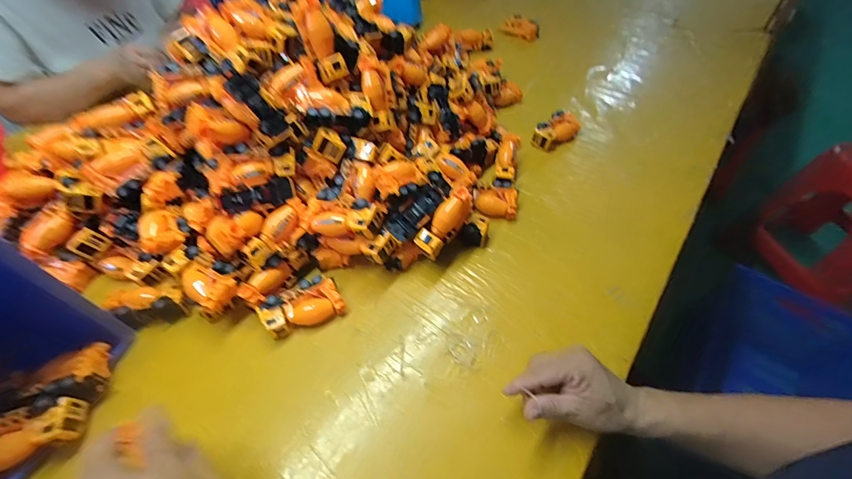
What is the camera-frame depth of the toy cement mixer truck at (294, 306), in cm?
49.4
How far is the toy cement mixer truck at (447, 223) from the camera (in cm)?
52.4
